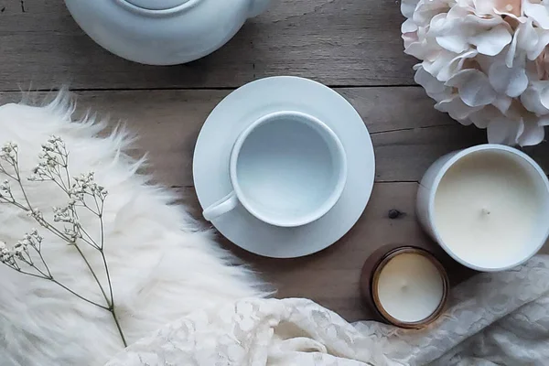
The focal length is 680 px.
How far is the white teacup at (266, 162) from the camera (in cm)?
78.8
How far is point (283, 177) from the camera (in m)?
0.782
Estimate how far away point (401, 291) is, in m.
0.792
